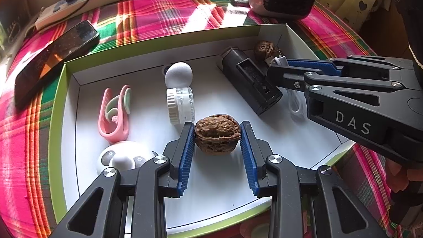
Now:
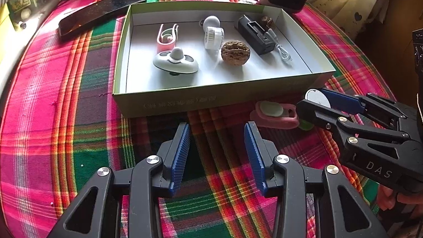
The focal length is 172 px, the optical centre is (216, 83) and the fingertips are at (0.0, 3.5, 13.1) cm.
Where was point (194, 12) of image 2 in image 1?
[155, 54]
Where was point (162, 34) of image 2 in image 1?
[107, 110]
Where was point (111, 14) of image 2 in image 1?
[56, 68]
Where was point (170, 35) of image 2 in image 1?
[116, 113]
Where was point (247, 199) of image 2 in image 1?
out of view
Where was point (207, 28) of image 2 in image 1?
[166, 92]
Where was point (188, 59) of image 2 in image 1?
[138, 164]
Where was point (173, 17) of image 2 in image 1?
[127, 66]
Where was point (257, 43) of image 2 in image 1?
[253, 97]
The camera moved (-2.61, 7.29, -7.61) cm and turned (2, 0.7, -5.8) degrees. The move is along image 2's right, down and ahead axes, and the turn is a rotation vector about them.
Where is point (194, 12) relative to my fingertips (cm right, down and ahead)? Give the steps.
In image 1: (155, 54)
Lens distortion: too large to triangulate
Estimated depth ~ 22.6 cm
Right of the camera ~ -3.2 cm
Down from the camera ~ -10.0 cm
From the fingertips = (right, down, depth) - fingertips = (-3.2, -10.0, 22.6) - (0.0, 3.5, 13.1) = (-3.2, -13.5, 9.5) cm
Between the fingers? no
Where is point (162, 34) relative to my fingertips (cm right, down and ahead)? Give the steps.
In image 1: (107, 110)
Lens distortion: significant, but it mostly cancels in the depth
With the camera's turn undone = (107, 110) rotated by (-2, -0.7, 5.8) degrees = (101, 105)
Disparity in y = 105 - 34 = 71 px
Pixels from centre = 105 - 83 = 22 px
Depth = (focal length * move down - pixels from centre * move ahead) / disparity = (172 * 7.29 - 22 * (-7.61)) / 71 = (1253.88 - (-167.42)) / 71 = 1421.3 / 71 = 20.0 cm
Right of the camera ~ -6.7 cm
Down from the camera ~ -6.0 cm
From the fingertips = (right, down, depth) - fingertips = (-6.7, -6.0, 20.0) - (0.0, 3.5, 13.1) = (-6.7, -9.5, 6.9) cm
Between the fingers? no
